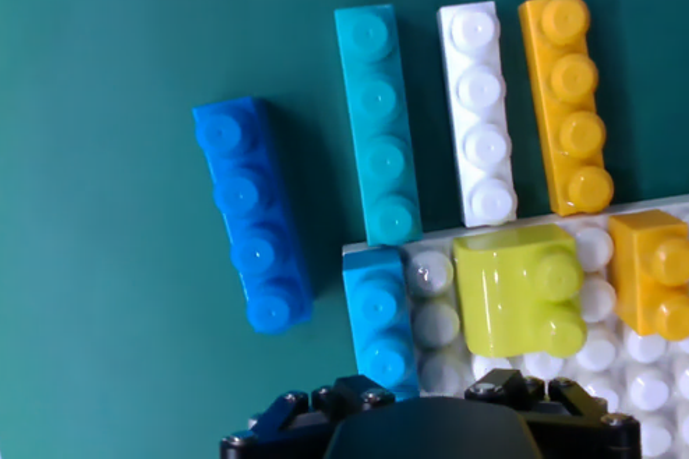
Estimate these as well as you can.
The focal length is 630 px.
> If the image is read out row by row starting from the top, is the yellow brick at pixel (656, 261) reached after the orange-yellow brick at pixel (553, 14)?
yes
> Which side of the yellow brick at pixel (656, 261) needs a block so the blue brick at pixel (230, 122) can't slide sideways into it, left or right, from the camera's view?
left
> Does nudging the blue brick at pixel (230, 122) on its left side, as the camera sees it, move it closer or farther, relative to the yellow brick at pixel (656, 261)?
closer
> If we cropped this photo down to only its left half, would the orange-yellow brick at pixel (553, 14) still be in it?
no
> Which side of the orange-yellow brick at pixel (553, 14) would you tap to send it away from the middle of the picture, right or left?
left
